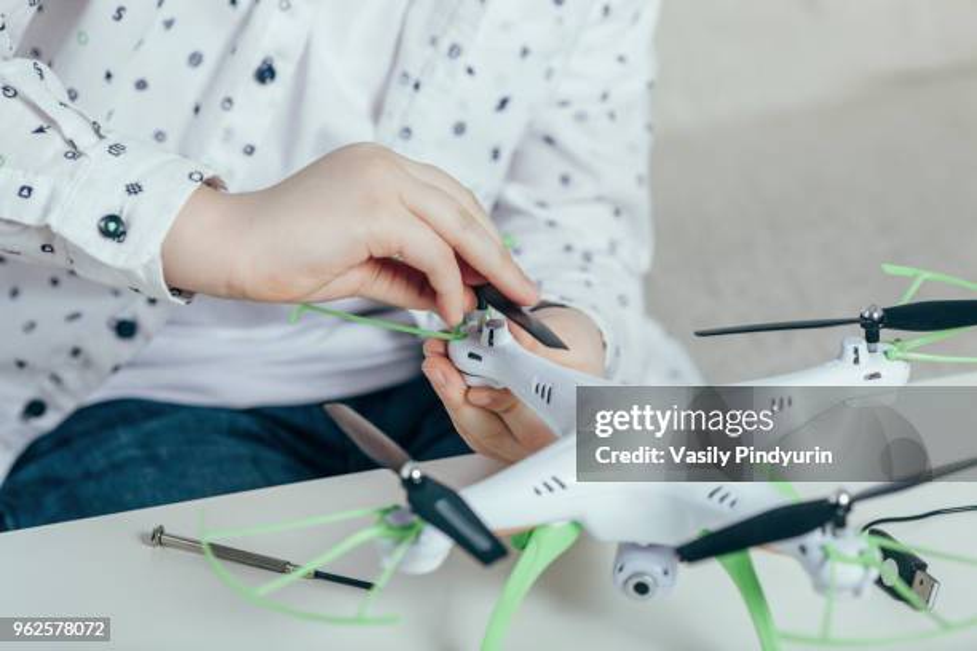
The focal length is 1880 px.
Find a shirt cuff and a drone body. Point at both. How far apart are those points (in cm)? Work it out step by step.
Shirt cuff: pixel (125, 214), depth ≈ 88.7 cm
Drone body: pixel (631, 501), depth ≈ 77.9 cm
Difference across the image ≈ 26.3 cm
Depth difference = 88.7 - 77.9 = 10.8 cm
Straight-line distance = √(difference across the image² + depth difference²) = √(26.3² + 10.8²) = 28.4 cm
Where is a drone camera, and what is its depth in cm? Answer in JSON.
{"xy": [644, 570], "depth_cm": 77.5}
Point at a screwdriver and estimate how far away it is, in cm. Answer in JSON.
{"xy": [249, 559], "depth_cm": 87.3}
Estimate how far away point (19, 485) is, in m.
1.094
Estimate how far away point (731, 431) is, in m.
0.821
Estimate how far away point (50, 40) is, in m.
1.085
